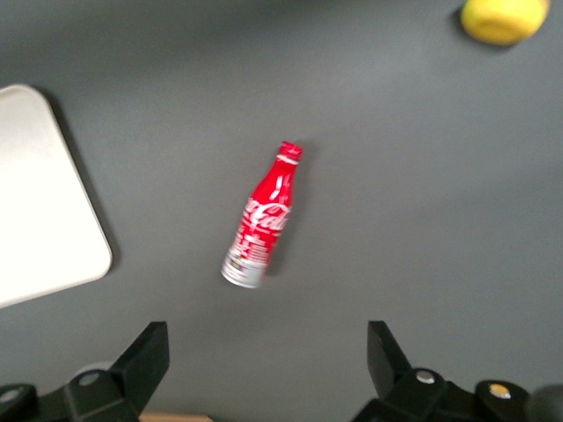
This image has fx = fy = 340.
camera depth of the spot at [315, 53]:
15.7 in
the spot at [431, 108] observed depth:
16.0 in
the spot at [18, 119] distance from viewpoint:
16.7 in
